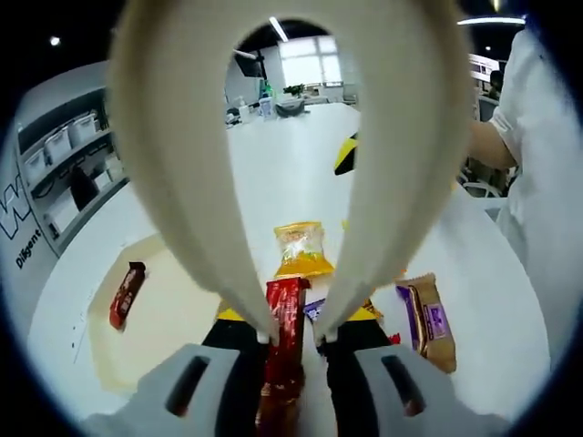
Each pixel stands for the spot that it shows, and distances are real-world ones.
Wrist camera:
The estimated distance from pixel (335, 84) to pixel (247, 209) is 4983 mm.
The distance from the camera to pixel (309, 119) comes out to 804 mm.
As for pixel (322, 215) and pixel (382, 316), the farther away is pixel (322, 215).
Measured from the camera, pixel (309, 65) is 3603 mm away.
